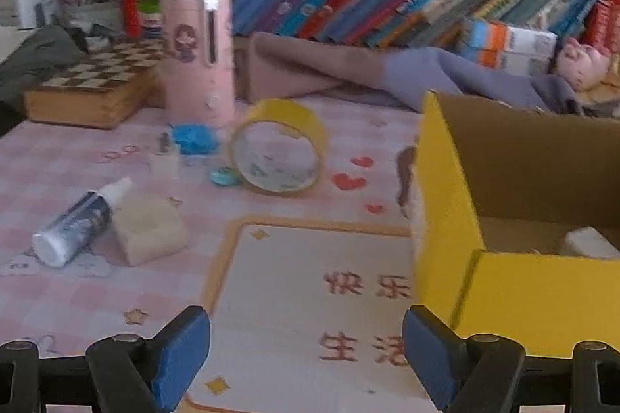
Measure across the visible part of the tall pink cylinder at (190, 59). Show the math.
Physical size ≈ 8.2 cm
Opposite edges: (163, 60), (233, 58)
Apparent size = √((233 − 163)² + (60 − 58)²) = 70 px
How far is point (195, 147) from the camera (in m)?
0.529
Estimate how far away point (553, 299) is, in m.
0.224
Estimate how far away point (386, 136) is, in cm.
59.0
